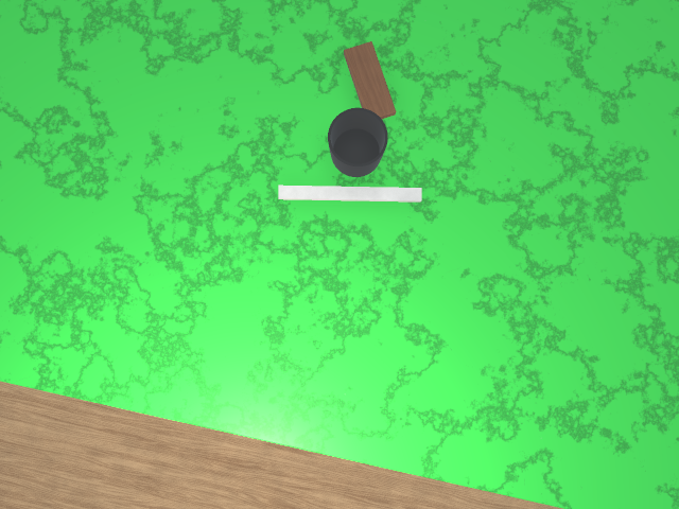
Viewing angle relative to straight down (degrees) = 5
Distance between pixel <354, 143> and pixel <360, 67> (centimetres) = 14.0
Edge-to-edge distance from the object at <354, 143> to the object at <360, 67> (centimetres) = 0.9
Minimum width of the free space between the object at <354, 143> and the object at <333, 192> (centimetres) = 2.0
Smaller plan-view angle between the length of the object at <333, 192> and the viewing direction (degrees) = 89
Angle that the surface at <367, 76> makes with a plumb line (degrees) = 90
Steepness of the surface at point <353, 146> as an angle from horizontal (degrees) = 0
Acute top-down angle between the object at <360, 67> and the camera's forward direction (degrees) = 18
